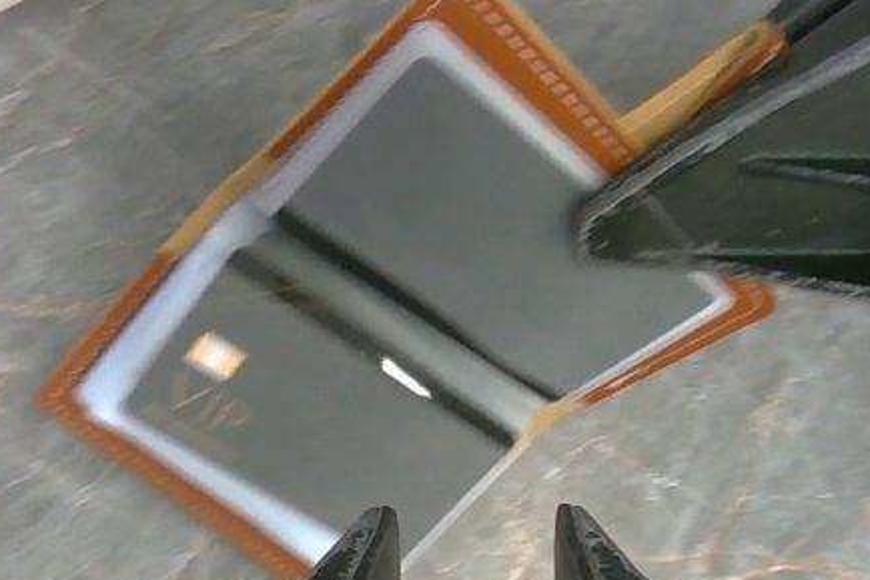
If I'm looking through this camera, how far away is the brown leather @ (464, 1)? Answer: 5.8 inches.
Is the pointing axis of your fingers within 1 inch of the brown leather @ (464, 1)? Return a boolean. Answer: False
